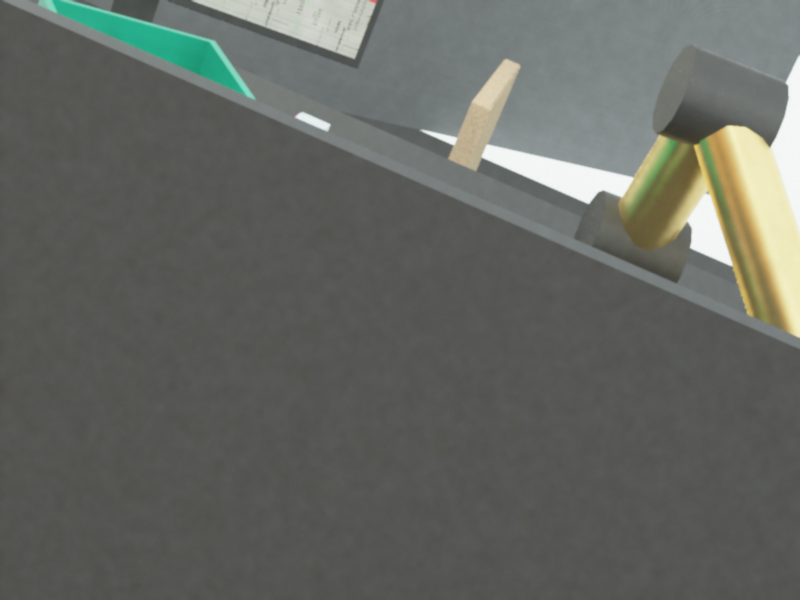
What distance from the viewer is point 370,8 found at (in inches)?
76.83

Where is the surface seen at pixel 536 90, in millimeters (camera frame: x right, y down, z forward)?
(560, -860, 6104)

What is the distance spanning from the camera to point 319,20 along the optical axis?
1952 mm

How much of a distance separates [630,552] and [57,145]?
0.385 meters

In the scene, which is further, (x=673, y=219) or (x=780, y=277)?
(x=673, y=219)

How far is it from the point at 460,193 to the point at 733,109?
2.110ft

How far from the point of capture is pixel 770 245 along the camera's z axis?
134.6 cm

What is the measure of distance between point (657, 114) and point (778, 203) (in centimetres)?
14.7

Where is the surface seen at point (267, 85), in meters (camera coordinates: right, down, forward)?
(-0.201, -0.325, 2.252)

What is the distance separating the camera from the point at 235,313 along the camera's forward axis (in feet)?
2.693

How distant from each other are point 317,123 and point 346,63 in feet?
0.595

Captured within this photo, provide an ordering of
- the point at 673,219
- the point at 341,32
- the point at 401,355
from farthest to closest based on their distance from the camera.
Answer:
the point at 341,32, the point at 673,219, the point at 401,355

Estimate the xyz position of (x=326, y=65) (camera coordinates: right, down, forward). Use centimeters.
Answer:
(-27.7, -88.5, 561.1)

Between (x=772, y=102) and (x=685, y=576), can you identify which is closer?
(x=685, y=576)

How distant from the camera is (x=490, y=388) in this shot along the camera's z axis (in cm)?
80.6

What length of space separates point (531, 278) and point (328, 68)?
16.162 feet

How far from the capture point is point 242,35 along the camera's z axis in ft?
17.700

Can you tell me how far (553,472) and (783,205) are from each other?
0.632 m

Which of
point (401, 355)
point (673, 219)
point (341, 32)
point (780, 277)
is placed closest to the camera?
point (401, 355)

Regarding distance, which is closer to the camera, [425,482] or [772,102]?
[425,482]

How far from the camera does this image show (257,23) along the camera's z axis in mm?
1947

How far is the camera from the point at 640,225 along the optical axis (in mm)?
1470

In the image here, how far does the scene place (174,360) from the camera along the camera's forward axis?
0.837m
